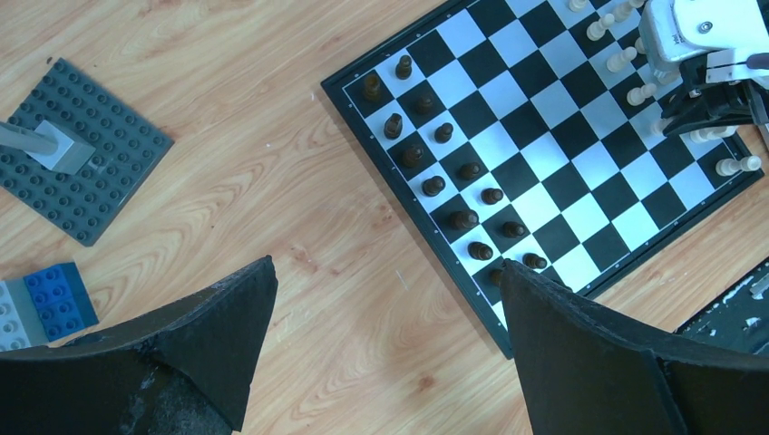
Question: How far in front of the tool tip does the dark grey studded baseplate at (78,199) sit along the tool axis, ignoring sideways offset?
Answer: The dark grey studded baseplate at (78,199): 16.3 cm.

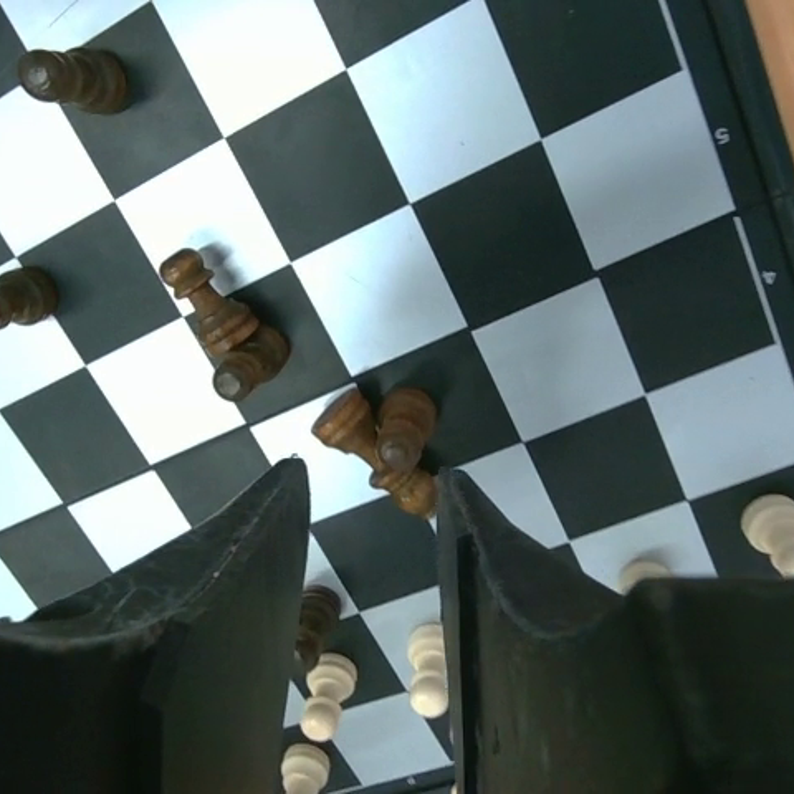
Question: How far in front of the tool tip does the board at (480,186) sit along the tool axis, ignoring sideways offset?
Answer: The board at (480,186): 7.2 cm.

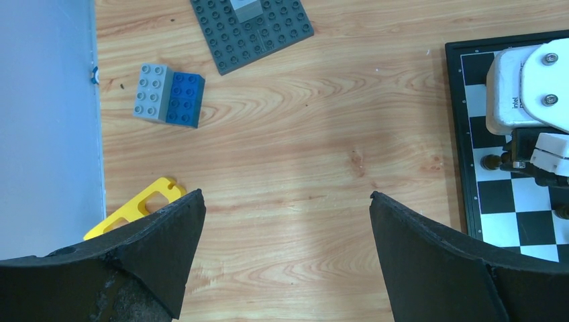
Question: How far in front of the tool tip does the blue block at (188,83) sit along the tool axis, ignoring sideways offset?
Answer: The blue block at (188,83): 21.6 cm.

